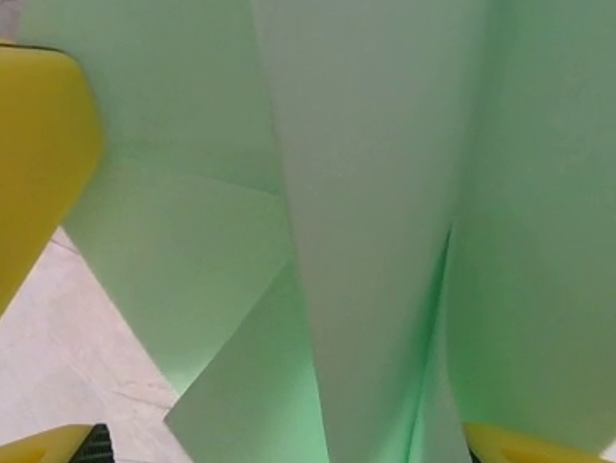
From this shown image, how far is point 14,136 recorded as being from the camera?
74mm

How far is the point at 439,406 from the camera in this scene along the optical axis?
9.5 cm

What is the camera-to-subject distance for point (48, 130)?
8.0 cm

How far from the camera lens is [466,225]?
102 mm

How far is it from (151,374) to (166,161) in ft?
0.182

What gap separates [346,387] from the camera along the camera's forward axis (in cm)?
8.9

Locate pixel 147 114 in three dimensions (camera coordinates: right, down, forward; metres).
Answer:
(-0.024, -0.018, 0.097)

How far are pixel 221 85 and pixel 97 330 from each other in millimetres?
67

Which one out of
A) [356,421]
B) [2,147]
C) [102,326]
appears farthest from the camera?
[102,326]

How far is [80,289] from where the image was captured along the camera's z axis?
135 mm

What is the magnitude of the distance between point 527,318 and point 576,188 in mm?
21

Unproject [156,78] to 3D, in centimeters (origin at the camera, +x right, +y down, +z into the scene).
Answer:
(-2.2, -2.3, 9.6)

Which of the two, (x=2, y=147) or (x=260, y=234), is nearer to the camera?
(x=2, y=147)

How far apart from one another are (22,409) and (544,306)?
0.118 meters

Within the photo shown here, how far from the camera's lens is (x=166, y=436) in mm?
140

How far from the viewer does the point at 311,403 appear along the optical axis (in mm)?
98

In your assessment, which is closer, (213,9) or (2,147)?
(2,147)

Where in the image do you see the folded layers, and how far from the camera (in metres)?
(370, 137), 0.082 metres
